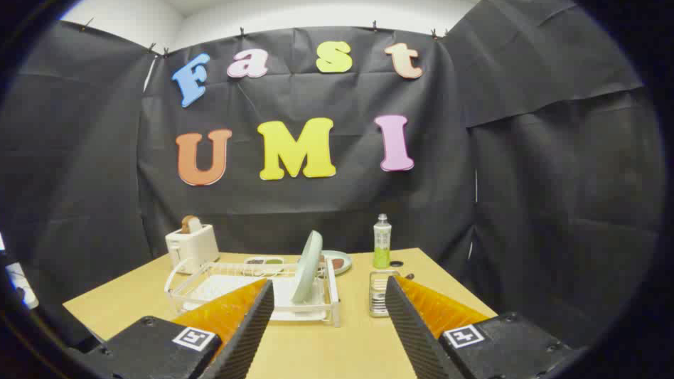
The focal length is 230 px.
Distance of the dish rack at [278, 315] from the lens?
a. 25.3 inches b. 17.3 inches c. 11.8 inches d. 8.1 inches
-> b
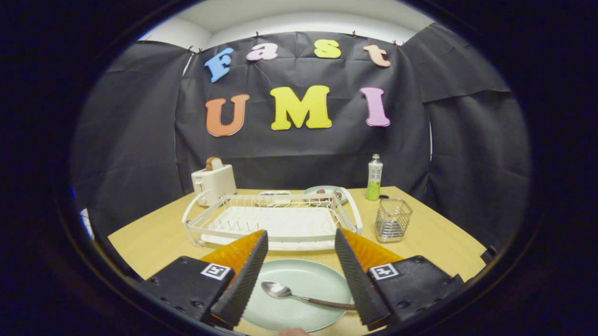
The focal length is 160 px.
Distance of pixel [285, 200] from the lens?
a. 22.9 inches b. 87.3 inches c. 44.7 inches
-> a
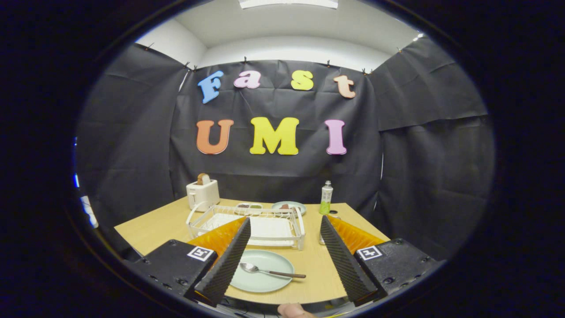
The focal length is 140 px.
Distance of the green bottle at [326, 198] from the lens?
a. 273.4 inches b. 28.9 inches c. 61.1 inches d. 129.2 inches
-> b
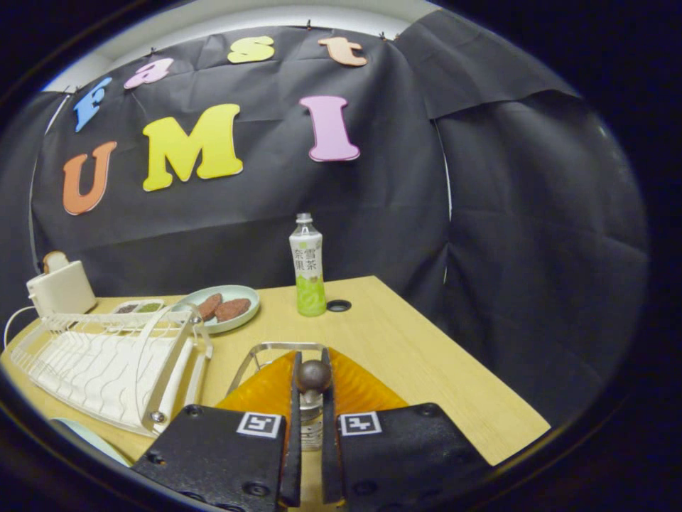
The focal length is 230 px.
Distance of the orange basket at [360, 390] from the lens?
a. 7.3 inches b. 0.8 inches c. 3.5 inches d. 1.7 inches
-> c
